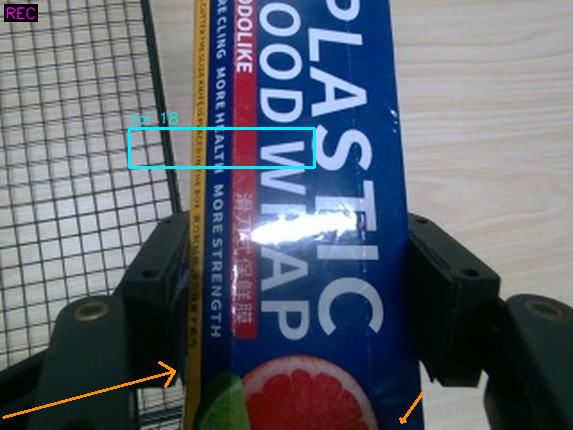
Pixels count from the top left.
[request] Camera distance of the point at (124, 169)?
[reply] 252 mm
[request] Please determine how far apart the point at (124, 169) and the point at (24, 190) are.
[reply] 65 mm
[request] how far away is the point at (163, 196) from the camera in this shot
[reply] 257 mm
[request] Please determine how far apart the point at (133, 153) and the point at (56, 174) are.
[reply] 51 mm
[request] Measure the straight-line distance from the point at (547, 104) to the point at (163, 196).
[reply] 304 mm
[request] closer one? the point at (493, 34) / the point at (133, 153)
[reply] the point at (133, 153)
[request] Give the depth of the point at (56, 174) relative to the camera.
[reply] 243 mm
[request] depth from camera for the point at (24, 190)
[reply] 238 mm
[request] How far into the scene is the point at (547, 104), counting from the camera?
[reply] 322 mm
